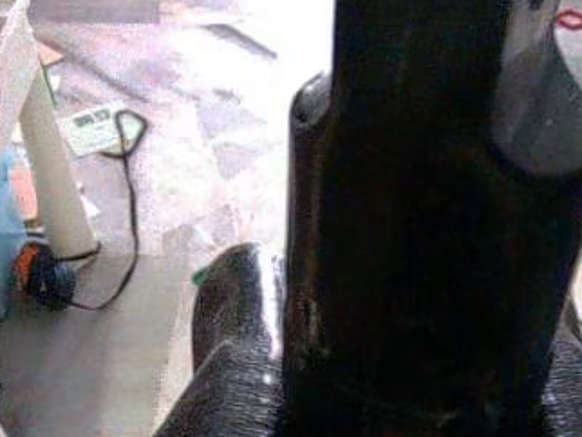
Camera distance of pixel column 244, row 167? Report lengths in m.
1.26 meters

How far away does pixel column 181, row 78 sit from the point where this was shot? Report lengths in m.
1.46 meters

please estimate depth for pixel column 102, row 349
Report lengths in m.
0.98 meters

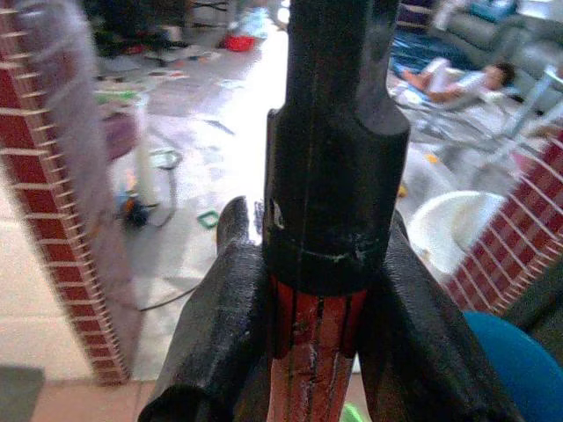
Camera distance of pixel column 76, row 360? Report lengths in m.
0.75 meters

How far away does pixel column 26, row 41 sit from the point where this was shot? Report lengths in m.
0.35 meters

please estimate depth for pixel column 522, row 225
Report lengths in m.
0.79 meters

